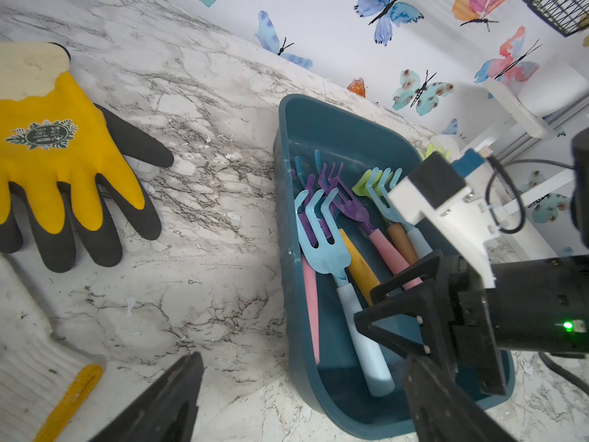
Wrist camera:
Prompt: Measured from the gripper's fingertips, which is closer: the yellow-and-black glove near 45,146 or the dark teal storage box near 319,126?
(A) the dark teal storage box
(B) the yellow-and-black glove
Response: B

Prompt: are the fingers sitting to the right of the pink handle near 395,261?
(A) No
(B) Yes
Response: A

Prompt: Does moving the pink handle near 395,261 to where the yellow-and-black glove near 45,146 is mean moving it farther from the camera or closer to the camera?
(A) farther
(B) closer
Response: B

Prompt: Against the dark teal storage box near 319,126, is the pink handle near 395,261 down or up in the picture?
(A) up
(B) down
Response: B

